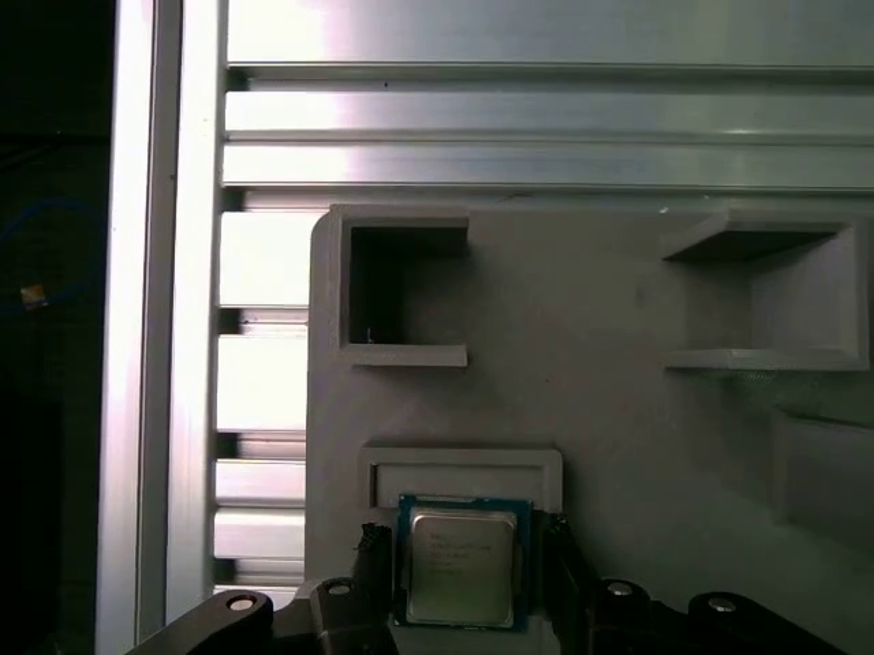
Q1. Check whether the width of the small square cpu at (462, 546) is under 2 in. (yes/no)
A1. yes

